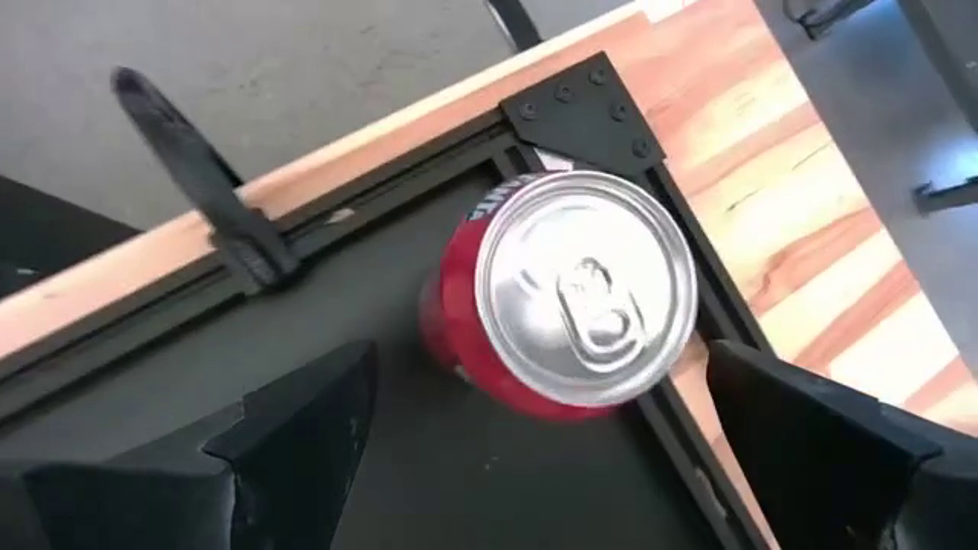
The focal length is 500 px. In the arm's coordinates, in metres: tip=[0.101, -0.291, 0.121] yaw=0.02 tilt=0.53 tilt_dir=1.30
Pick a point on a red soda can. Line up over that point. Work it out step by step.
Red soda can: pixel (558, 298)
Spot straight below the gripper: (541, 361)
Error right in the image ≈ 0.003 m
Error up in the image ≈ 0.014 m
Image right, in the arm's axes = (cos(yaw), sin(yaw)) = (cos(0.02), sin(0.02)) = (1.000, 0.020)
Image up, in the arm's axes = (-sin(yaw), cos(yaw)) = (-0.020, 1.000)
Move = error right × image right + error up × image up = 0.003 × (1.000, 0.020) + 0.014 × (-0.020, 1.000) = (0.003, 0.014) m
New position = tip + move = (0.101, -0.291) + (0.003, 0.014) = (0.104, -0.277) m
Distance to move = √(0.003² + 0.014²) = 0.014 m
Lined up already (within 0.02 m)? 0.014 < 0.02, so yes
